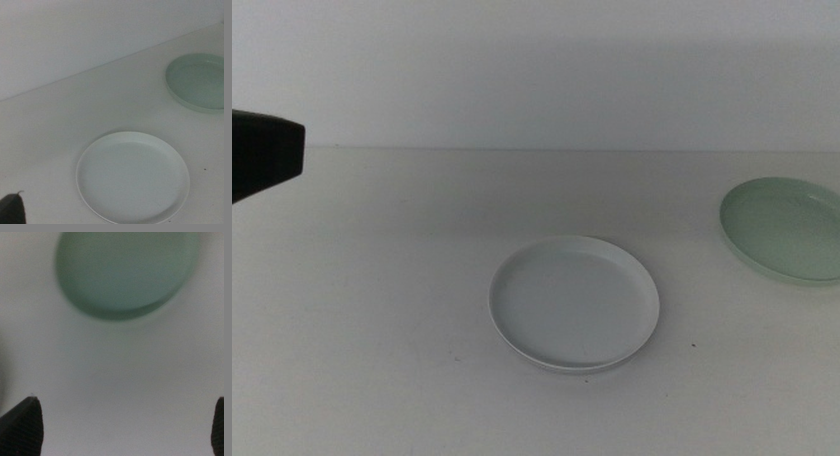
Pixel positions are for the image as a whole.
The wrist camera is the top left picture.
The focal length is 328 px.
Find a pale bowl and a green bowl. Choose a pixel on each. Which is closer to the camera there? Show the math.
Pale bowl: pixel (131, 178), depth ≈ 56.0 cm
Green bowl: pixel (209, 81), depth ≈ 72.4 cm
Comparison: 56.0 < 72.4
Answer: pale bowl
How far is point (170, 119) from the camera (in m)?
0.652
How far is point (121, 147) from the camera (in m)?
0.602
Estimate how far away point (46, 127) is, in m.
0.631
